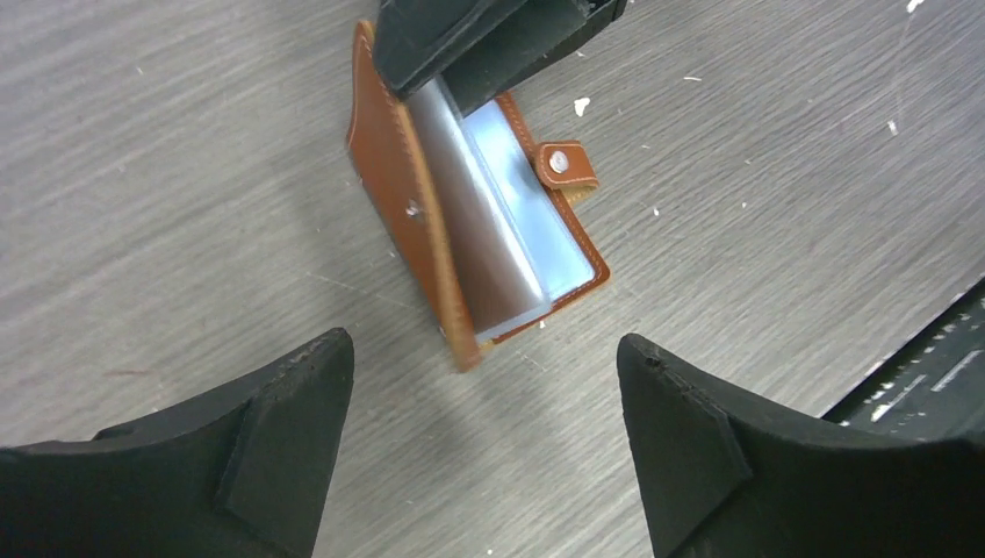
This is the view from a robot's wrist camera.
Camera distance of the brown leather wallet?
7.0 inches
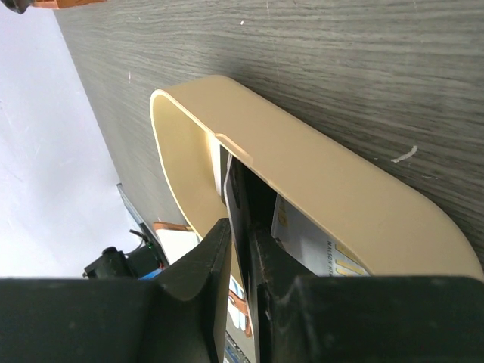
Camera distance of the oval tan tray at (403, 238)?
3.8 inches
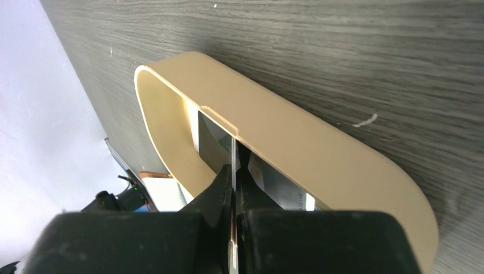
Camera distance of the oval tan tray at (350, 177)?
3.5 inches
